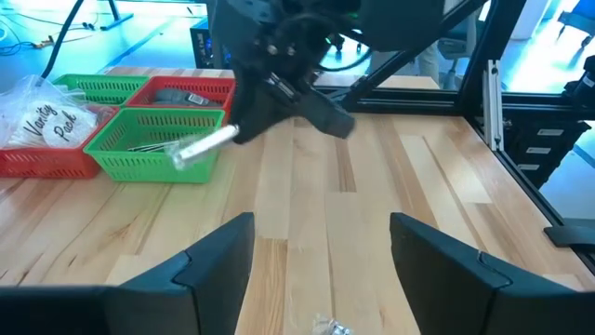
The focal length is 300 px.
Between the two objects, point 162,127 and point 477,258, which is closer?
point 477,258

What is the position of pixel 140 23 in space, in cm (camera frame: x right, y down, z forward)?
(-209.7, -193.9, 394.5)

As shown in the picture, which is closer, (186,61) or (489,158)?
(489,158)

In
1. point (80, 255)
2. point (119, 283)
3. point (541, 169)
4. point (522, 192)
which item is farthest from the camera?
point (541, 169)

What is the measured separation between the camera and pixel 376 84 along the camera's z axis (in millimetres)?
529

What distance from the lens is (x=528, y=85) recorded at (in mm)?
2586

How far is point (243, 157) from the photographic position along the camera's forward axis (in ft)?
1.47

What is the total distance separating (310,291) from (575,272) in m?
0.28

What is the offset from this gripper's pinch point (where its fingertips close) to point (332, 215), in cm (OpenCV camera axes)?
(3.0, 3.5, 25.6)

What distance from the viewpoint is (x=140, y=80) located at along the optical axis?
0.54 meters

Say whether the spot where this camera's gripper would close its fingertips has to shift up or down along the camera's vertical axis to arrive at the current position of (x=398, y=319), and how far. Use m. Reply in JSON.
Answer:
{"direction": "down", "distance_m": 0.115}

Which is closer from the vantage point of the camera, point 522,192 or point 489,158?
point 522,192

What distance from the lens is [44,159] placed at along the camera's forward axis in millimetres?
372

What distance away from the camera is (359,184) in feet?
1.34

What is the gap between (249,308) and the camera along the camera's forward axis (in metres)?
0.27

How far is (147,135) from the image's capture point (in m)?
0.46

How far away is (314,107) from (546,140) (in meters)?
0.57

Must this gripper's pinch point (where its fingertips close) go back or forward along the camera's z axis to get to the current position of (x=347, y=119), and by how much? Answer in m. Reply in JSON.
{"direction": "forward", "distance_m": 0.147}

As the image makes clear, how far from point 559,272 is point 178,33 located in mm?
4267

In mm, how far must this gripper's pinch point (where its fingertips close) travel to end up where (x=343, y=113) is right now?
155

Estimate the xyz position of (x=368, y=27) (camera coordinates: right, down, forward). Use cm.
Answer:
(4.6, -9.6, 20.0)

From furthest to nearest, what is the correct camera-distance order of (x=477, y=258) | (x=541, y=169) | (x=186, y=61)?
(x=186, y=61), (x=541, y=169), (x=477, y=258)

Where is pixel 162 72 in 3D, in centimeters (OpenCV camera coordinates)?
(-31.9, -22.8, 69.6)

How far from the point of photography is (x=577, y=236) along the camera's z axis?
336 millimetres

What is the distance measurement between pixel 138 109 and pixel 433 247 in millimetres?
465

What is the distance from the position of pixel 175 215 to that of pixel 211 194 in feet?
0.17

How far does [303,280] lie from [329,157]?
206 mm
